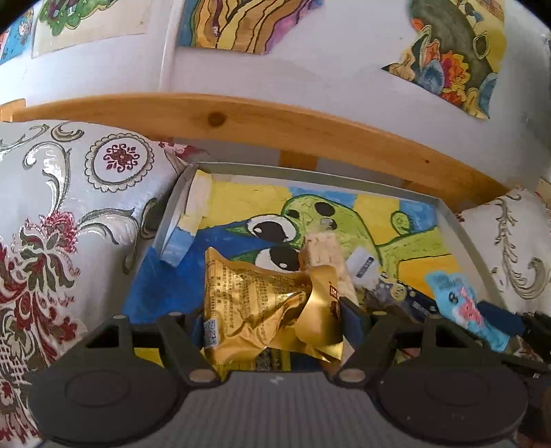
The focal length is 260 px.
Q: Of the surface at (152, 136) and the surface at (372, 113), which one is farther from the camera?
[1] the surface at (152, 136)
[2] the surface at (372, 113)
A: [2] the surface at (372, 113)
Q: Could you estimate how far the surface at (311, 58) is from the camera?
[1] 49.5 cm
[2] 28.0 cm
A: [2] 28.0 cm
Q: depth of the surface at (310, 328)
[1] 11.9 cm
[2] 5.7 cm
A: [1] 11.9 cm
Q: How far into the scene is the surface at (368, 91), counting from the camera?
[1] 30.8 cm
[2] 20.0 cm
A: [1] 30.8 cm
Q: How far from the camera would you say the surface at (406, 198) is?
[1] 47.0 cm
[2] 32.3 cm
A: [2] 32.3 cm
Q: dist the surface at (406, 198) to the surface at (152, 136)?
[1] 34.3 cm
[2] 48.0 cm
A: [1] 34.3 cm
